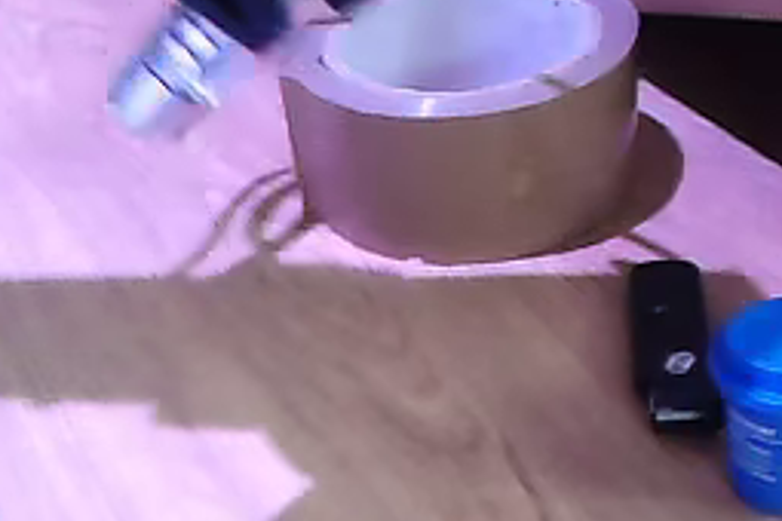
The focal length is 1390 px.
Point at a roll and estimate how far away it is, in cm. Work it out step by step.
Location: (464, 102)
Edges: (287, 119), (637, 108)
Apparent size = sqrt((637 - 287)^2 + (119 - 108)^2) = 350 px
Physical size ≈ 10.4 cm
Distance = focal length * physical size / apparent size = 1390 * 10.4 / 350 = 41.3 cm
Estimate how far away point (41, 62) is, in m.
0.557
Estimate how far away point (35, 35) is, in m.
0.576
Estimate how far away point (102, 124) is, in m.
0.511
